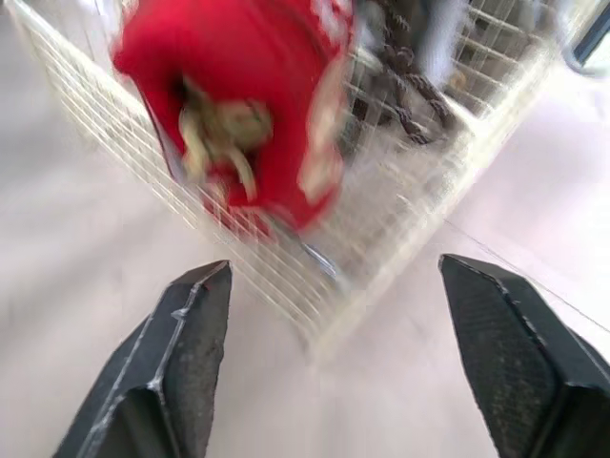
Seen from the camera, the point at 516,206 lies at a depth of 30 centimetres.
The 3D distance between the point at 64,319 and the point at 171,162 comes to 14 centimetres.
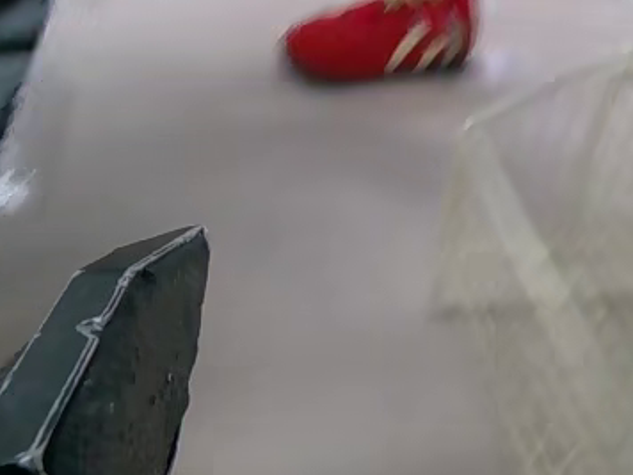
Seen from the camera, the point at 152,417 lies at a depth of 8 centimetres.
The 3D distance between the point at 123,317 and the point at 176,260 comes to 2 centimetres.
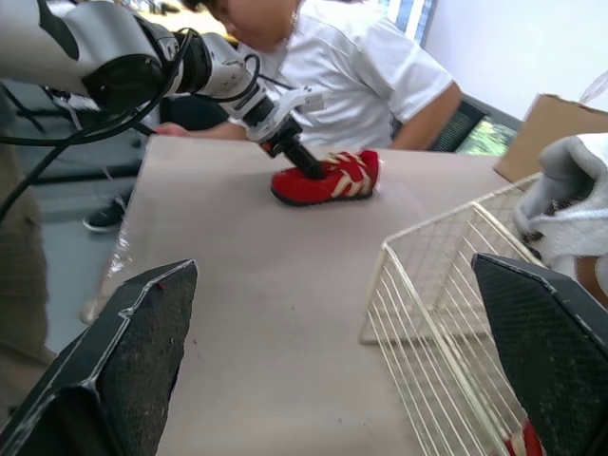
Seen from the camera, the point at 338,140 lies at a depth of 88 centimetres.
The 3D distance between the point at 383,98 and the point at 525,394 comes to 85 centimetres.
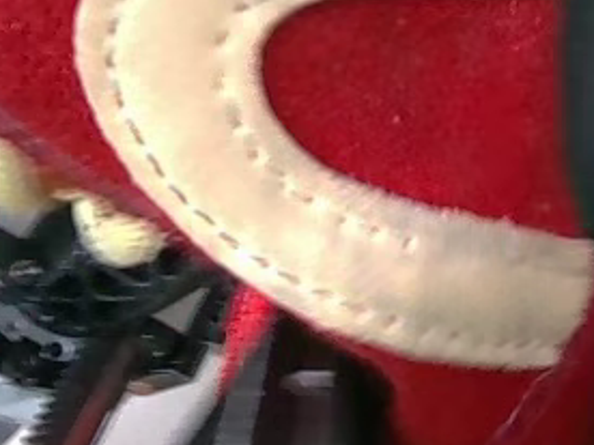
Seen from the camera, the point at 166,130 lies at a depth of 6 centimetres.
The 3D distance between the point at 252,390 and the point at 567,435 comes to 3 centimetres.
